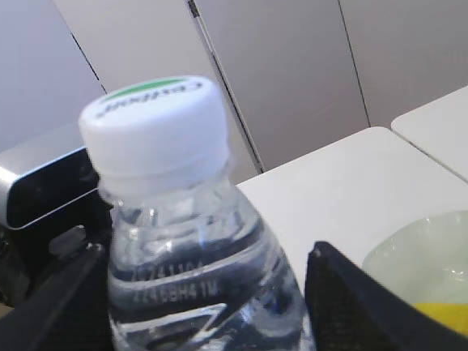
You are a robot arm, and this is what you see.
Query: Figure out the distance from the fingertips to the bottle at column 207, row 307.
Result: I estimate 27 millimeters.
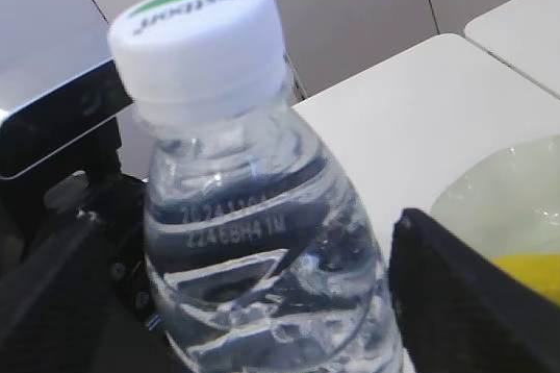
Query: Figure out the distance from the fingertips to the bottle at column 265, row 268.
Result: I estimate 14 millimeters.
